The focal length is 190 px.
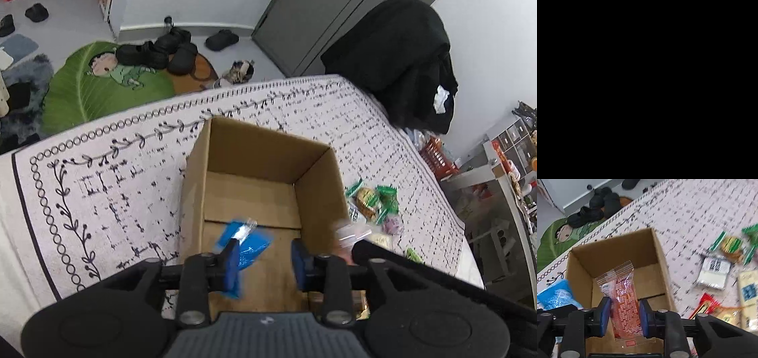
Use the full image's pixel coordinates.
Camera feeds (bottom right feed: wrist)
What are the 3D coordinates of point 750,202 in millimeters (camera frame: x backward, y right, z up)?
(-418, 281, 169)

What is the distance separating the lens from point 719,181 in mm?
482

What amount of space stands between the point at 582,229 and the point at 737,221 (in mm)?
995

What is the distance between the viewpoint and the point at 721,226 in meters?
0.394

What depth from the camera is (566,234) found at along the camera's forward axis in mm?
1146

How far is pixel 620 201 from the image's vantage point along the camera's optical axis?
126.5cm

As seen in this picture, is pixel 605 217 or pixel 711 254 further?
pixel 605 217

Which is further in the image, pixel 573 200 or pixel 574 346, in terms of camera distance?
pixel 573 200

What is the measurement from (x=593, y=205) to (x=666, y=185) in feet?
2.714

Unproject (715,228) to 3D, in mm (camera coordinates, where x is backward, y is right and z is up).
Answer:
(-391, 154, 88)

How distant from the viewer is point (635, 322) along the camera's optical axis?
13.3cm

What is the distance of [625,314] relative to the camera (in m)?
0.135

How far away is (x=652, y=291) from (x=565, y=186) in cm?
119.3

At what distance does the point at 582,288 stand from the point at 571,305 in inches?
6.42

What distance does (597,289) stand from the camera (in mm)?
348

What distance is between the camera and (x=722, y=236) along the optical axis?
0.362 m

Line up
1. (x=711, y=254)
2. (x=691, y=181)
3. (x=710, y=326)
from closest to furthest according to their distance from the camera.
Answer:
(x=710, y=326) → (x=711, y=254) → (x=691, y=181)

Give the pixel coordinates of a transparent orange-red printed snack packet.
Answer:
(623, 300)
